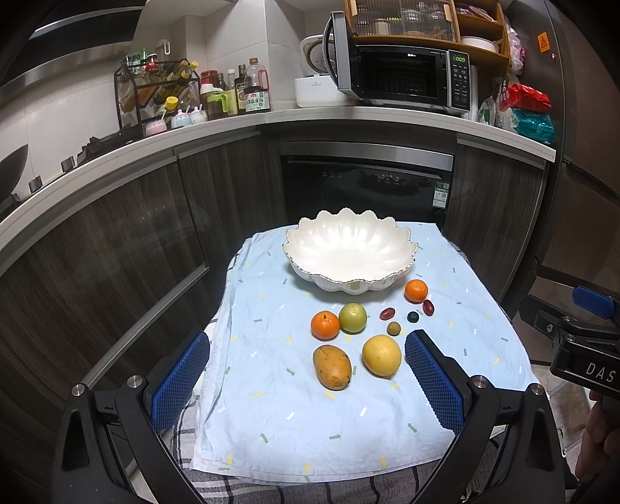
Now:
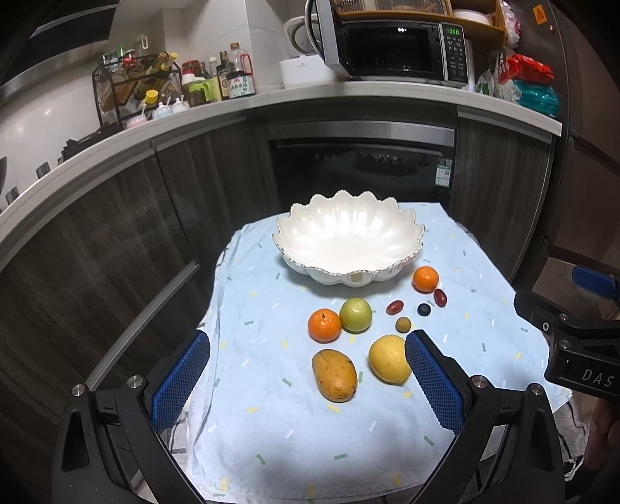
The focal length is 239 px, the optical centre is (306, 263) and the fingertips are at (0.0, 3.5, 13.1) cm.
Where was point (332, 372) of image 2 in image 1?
[330, 363]
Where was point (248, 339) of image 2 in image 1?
[256, 334]
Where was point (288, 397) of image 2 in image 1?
[290, 384]
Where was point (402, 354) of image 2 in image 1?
[390, 351]
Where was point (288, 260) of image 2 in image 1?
[296, 268]
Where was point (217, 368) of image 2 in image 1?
[227, 357]
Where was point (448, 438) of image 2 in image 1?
[429, 426]
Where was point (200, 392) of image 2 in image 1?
[211, 378]
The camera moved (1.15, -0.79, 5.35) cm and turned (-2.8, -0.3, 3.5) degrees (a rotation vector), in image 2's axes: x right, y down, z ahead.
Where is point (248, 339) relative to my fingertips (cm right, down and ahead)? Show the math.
Same point in image 1: (256, 334)
Lens distortion: small
Corrected for the turn = (256, 334) rotated by (2.8, 0.3, -3.5) degrees = (262, 324)
Parallax in y = 324 − 339 = -15 px
Pixels from centre = 324 − 263 = 61 px
Depth = (focal length × move down − pixels from centre × move ahead) / parallax = (239 × (-0.79) − 61 × 5.35) / (-15) = (-188.81 − 326.35) / (-15) = -515.16 / (-15) = 34.3 cm
Right of the camera ≈ -8.9 cm
Down from the camera ≈ 11.6 cm
From the fingertips = (right, down, depth) − fingertips = (-8.9, 11.6, 34.3) − (0.0, 3.5, 13.1) = (-8.9, 8.1, 21.2) cm
If I closed now, would that point be between the fingertips? no
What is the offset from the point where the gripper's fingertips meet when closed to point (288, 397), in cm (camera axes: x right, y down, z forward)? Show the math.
Same point in image 1: (290, 384)
Lens distortion: too large to triangulate
Depth ≈ 25.9 cm
Right of the camera ≈ -2.2 cm
Down from the camera ≈ 16.5 cm
From the fingertips = (right, down, depth) − fingertips = (-2.2, 16.5, 25.9) − (0.0, 3.5, 13.1) = (-2.2, 13.0, 12.8) cm
If I closed now, would that point be between the fingertips? no
